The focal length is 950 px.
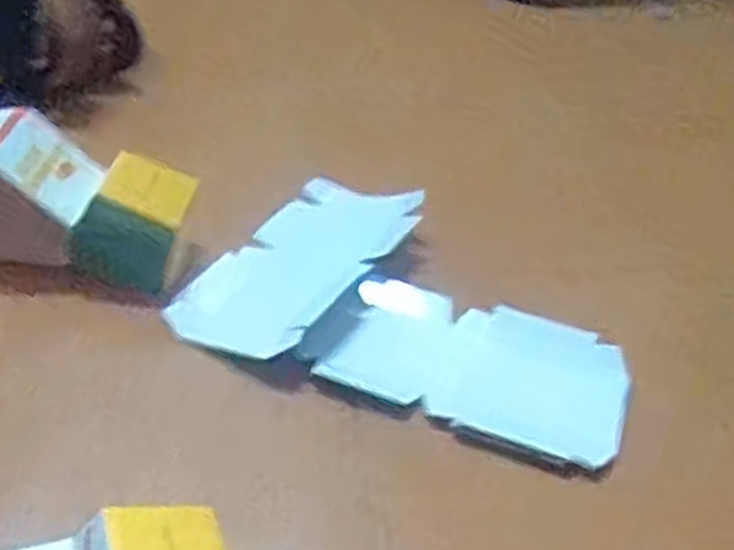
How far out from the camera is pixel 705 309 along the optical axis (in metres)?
1.459

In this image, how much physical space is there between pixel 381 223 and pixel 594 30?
0.831m

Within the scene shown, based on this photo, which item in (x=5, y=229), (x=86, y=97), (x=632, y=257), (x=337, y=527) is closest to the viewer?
(x=337, y=527)

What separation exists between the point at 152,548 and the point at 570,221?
1.087 metres

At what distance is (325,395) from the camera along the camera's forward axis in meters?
0.896

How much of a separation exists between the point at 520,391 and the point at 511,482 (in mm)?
98

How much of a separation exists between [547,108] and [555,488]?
35.89 inches

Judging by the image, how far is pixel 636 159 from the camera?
163.3 centimetres

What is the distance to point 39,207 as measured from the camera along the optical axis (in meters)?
0.957

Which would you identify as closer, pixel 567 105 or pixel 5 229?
pixel 5 229

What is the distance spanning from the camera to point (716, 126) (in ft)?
5.303

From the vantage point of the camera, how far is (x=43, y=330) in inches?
36.35

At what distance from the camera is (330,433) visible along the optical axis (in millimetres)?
869

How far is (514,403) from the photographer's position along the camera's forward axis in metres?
0.905

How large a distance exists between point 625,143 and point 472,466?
0.935m

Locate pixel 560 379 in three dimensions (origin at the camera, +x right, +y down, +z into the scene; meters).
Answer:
(0.186, 0.100, 0.936)

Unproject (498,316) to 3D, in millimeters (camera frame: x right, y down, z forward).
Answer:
(135, 43, 1002)

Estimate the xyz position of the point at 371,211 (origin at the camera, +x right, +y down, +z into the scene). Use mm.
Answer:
(5, -72, 1072)

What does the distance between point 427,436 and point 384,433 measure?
3.9cm

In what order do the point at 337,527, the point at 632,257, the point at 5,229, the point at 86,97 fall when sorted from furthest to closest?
the point at 632,257 > the point at 86,97 > the point at 5,229 > the point at 337,527

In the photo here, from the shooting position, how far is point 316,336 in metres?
0.929

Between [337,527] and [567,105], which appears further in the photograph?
[567,105]

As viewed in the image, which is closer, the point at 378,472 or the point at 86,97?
the point at 378,472
